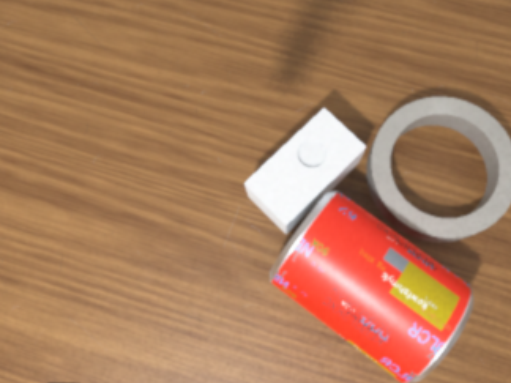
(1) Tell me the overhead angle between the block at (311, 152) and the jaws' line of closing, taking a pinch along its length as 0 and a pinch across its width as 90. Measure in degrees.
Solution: 45
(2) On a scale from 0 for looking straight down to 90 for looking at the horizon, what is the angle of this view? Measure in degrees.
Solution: 13
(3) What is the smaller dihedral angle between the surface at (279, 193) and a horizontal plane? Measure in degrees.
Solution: 0
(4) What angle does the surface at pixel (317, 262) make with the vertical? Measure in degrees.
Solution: 71
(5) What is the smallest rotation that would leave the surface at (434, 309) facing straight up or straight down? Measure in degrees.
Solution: 10
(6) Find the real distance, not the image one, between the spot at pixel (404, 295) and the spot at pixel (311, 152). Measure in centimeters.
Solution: 11.4
